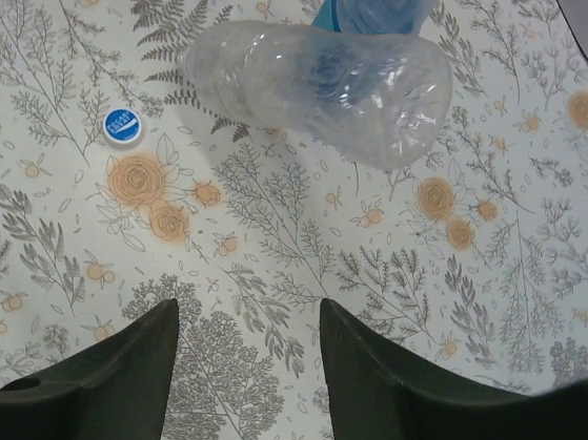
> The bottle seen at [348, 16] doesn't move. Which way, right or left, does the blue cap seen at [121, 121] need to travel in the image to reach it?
Right.
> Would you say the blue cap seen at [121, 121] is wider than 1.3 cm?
Yes.
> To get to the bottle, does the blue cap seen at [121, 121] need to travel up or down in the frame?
Up.
